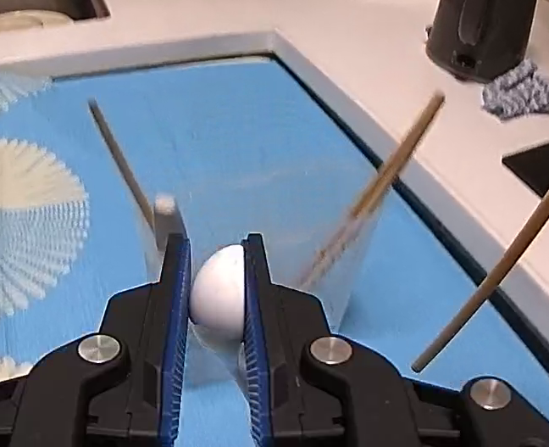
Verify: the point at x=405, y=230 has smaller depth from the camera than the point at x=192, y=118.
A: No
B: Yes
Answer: B
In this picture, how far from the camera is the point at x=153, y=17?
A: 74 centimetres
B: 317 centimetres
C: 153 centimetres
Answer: A
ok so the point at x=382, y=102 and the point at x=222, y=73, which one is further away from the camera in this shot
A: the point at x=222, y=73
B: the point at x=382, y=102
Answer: A
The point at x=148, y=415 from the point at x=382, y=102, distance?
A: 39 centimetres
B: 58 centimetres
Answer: B
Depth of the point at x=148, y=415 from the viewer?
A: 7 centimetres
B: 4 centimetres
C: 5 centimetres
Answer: A
